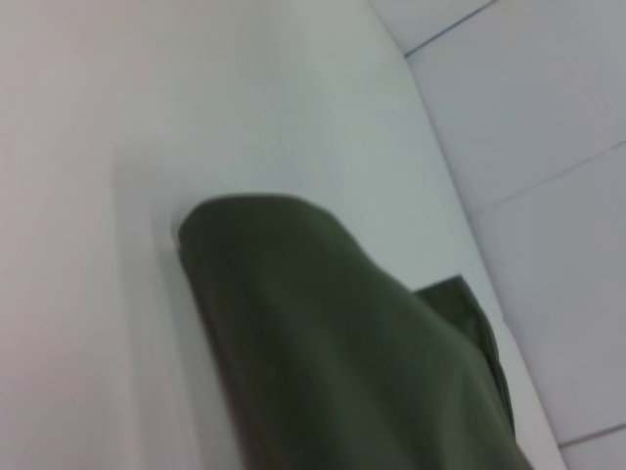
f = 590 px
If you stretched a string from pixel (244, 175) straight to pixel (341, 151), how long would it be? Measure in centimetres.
21.7 cm
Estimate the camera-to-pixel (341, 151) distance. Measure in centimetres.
54.7 cm
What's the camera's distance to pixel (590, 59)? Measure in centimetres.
100.6 cm
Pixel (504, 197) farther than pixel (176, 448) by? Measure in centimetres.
80.2 cm
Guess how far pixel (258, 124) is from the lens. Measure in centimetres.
40.1 cm
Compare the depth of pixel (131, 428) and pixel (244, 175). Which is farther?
pixel (244, 175)
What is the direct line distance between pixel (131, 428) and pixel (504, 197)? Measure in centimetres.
91.2 cm
